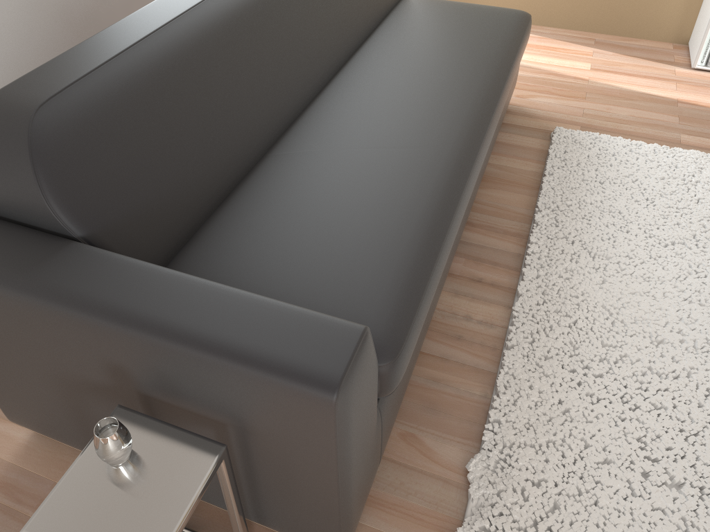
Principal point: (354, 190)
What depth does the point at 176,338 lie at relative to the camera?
102cm

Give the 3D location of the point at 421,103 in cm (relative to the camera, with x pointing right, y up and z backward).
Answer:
(22, 28, -197)

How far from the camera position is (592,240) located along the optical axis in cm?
211

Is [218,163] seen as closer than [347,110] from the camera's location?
Yes

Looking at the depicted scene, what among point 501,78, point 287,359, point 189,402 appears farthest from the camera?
point 501,78

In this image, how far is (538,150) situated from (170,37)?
1653 mm

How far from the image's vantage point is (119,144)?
4.36ft

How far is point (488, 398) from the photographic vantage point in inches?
65.1

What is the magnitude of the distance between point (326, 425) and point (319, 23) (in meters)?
1.45

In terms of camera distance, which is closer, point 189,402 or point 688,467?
point 189,402

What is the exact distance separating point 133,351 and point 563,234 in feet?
5.07

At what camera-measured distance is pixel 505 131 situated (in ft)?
8.95

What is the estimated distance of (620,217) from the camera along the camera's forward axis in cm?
219

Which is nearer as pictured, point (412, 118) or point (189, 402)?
point (189, 402)

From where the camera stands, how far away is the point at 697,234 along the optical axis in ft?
6.97

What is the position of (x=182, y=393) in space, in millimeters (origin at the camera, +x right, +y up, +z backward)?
(-308, -361, -1088)

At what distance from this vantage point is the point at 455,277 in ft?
6.61

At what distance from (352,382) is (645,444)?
98 cm

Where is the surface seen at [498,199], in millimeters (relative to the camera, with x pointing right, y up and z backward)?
(553, -33, -2344)

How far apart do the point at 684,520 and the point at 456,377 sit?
609 mm

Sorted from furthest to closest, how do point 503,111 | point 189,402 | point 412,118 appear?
point 503,111 > point 412,118 > point 189,402

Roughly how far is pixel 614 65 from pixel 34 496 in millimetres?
3122

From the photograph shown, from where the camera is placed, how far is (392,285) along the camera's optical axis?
4.40 feet
